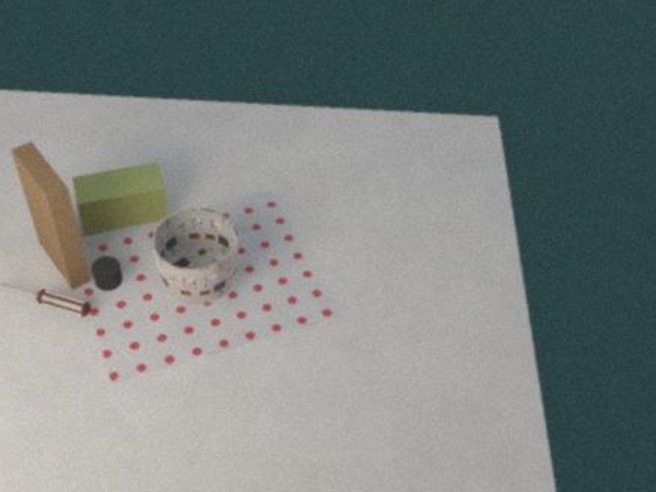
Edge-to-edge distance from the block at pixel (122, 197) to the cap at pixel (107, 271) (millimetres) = 74
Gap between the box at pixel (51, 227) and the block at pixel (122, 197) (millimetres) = 31
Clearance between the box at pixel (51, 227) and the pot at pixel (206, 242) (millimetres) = 91
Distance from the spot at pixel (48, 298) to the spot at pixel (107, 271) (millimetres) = 83
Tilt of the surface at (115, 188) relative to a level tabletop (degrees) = 1
